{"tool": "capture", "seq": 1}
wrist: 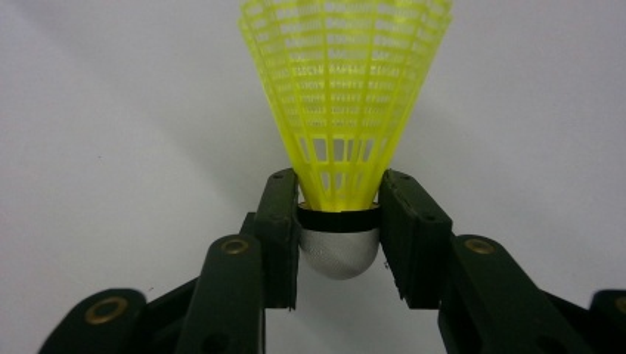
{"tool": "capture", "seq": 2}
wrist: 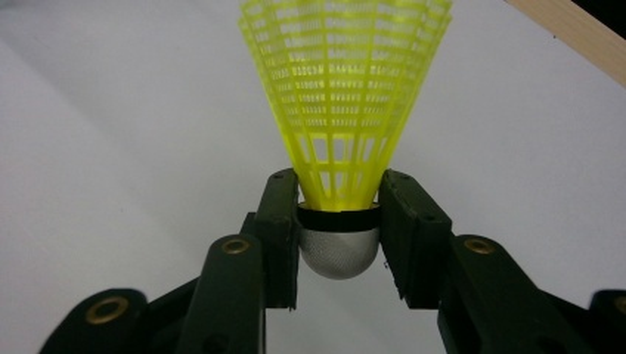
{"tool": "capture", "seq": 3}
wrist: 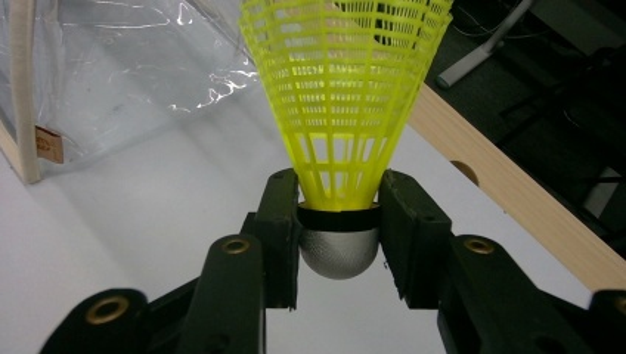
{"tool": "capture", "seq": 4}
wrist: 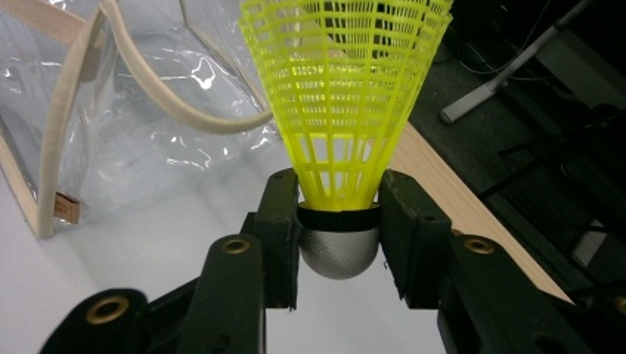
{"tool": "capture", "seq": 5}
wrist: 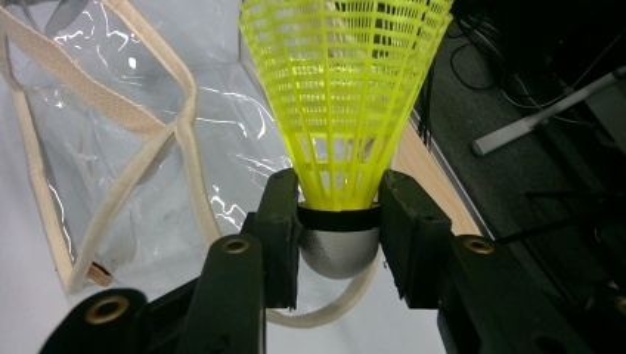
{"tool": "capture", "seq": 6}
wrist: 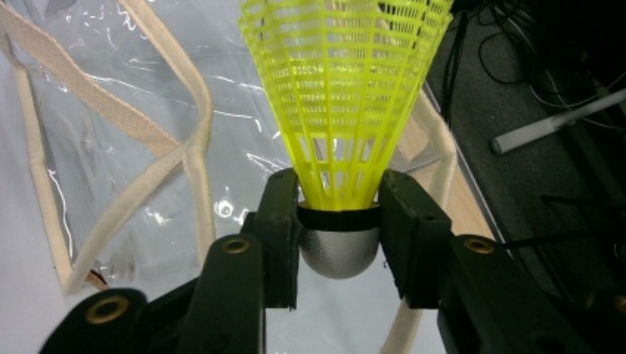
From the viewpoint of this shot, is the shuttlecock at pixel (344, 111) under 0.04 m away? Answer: Nope.
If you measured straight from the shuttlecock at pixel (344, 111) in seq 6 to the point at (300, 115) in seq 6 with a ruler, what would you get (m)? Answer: 0.011 m.
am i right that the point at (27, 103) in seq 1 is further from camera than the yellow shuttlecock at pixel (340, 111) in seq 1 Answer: Yep.
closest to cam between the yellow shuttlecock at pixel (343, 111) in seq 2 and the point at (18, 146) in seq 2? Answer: The yellow shuttlecock at pixel (343, 111) in seq 2.
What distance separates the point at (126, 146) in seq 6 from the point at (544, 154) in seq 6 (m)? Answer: 1.558 m.
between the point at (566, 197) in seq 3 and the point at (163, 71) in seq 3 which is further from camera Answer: The point at (566, 197) in seq 3.
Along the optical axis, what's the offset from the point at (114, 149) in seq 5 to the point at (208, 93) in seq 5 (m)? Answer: 0.052 m.
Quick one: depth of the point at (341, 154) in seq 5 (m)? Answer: 0.087 m.
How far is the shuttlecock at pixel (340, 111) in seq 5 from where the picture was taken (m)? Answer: 0.082 m.
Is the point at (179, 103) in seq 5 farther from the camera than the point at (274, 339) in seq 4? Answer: Yep.
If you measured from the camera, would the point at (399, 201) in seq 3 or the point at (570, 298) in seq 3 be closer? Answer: The point at (399, 201) in seq 3.
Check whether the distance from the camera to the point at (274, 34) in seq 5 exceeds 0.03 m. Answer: Yep.
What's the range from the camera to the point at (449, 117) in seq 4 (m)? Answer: 1.356 m.
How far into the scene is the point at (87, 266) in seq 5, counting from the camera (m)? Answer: 0.227 m.
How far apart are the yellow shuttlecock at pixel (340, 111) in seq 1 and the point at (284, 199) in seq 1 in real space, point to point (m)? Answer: 0.027 m.
